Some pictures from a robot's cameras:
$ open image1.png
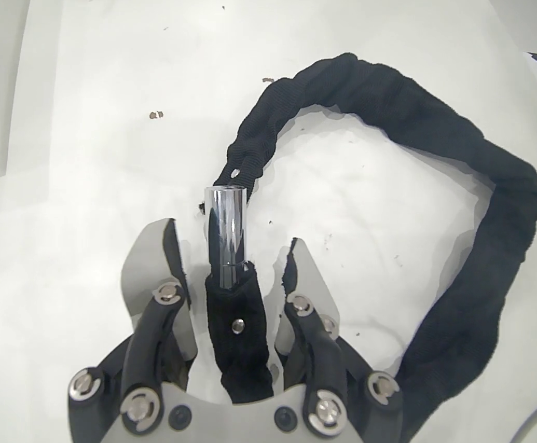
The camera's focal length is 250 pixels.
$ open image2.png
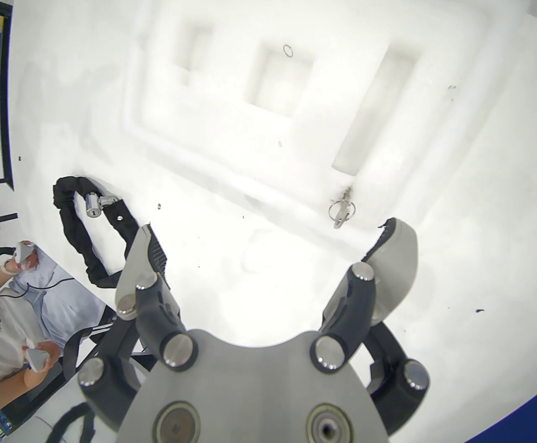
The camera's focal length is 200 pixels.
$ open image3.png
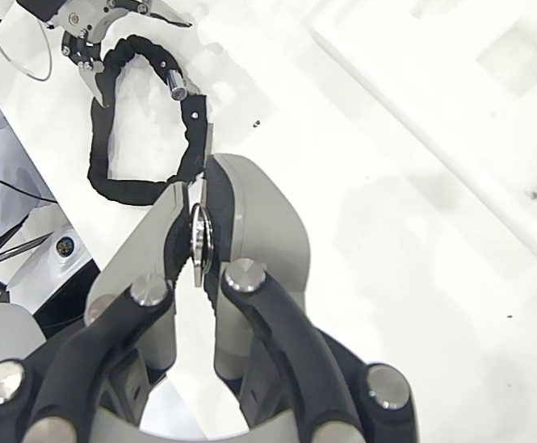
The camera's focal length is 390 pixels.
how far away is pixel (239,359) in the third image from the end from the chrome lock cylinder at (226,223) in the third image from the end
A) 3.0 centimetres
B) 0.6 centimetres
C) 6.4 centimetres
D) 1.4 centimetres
C)
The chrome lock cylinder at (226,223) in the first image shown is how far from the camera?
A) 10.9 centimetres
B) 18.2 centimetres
A)
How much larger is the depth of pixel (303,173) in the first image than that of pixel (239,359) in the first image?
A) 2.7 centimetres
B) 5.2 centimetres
B)
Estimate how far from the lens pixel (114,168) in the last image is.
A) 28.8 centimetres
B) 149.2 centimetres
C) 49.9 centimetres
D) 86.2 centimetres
C)
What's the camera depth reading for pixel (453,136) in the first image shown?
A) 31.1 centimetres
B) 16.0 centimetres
B)
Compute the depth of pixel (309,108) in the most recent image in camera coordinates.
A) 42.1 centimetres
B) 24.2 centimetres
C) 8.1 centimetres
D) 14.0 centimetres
A)
